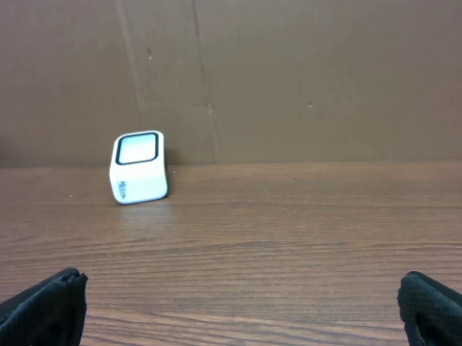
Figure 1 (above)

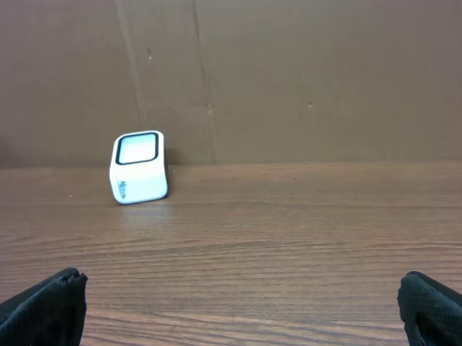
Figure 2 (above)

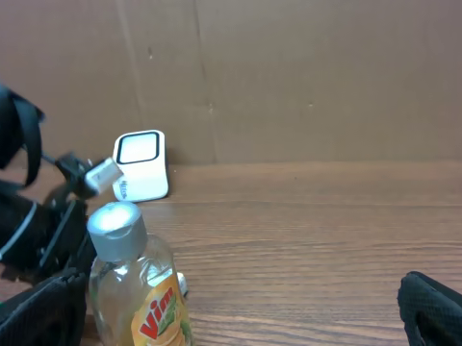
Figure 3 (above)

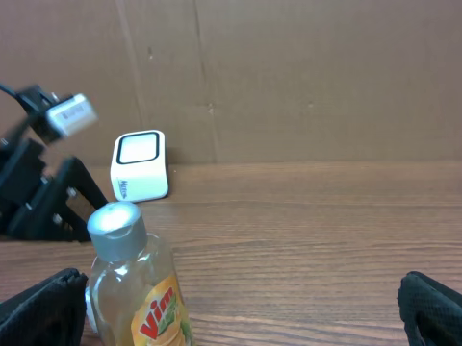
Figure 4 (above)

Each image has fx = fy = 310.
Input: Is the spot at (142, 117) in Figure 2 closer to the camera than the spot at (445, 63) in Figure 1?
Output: No
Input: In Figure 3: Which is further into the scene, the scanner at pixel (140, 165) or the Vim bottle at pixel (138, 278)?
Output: The scanner
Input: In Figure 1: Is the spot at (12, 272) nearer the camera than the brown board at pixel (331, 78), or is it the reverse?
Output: The spot at (12, 272)
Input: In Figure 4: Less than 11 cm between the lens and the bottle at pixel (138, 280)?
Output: No
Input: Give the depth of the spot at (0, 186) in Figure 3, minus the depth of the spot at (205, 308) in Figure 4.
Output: -5.9 cm
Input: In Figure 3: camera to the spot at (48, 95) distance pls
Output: 68.2 cm
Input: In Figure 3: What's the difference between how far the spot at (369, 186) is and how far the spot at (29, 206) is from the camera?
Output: 23.8 cm
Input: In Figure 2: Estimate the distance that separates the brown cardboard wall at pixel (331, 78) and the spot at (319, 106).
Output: 5.5 cm
